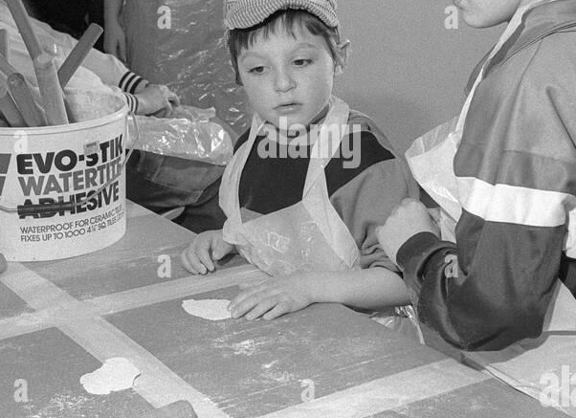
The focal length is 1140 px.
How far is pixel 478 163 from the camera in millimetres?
1312

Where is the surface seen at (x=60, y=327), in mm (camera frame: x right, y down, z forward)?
(-264, 138, 1331)

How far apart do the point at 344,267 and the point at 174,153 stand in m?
0.95

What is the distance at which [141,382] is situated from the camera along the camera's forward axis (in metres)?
1.18

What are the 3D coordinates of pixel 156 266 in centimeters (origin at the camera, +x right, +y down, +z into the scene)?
(-18, 8, 154)

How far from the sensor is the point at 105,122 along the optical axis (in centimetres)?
155

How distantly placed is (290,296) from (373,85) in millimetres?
2687

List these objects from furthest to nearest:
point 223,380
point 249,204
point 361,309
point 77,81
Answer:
point 77,81, point 249,204, point 361,309, point 223,380

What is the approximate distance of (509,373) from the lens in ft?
4.54

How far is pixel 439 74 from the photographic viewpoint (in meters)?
3.95

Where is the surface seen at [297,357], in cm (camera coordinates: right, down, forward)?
(1, 16, 124)

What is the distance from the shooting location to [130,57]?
3.50 m

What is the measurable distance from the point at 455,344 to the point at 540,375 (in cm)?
11

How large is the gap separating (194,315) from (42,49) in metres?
0.47

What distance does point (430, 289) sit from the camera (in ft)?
4.42

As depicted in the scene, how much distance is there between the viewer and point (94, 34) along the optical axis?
161cm

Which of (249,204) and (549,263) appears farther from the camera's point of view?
(249,204)

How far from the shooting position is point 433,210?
5.33 feet

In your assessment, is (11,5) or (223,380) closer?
(223,380)

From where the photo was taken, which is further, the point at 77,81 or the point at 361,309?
the point at 77,81

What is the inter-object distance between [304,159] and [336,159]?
11 centimetres

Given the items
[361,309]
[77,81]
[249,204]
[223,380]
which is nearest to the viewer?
[223,380]

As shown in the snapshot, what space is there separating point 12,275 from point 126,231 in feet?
0.76
